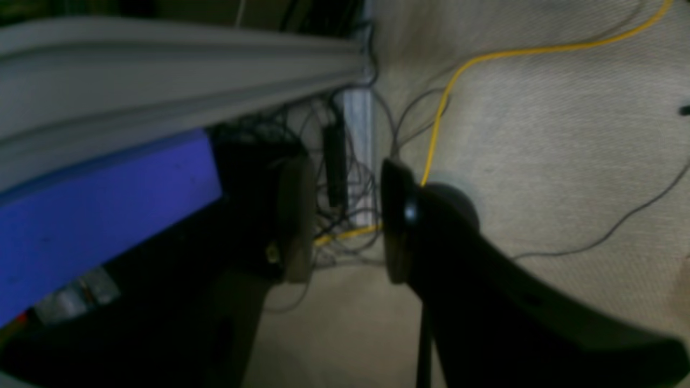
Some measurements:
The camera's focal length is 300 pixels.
Pixel (2, 210) lies at roughly 10.4 centimeters from the camera.
